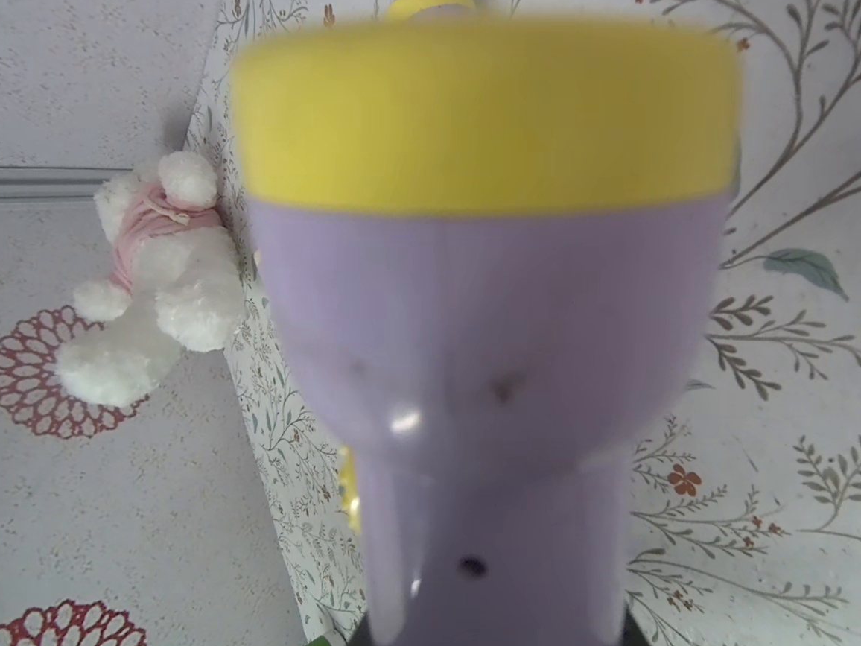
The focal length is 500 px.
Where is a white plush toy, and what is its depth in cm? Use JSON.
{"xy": [168, 299], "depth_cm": 45.6}
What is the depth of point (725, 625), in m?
0.22
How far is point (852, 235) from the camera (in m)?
0.16
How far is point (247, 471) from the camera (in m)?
0.78
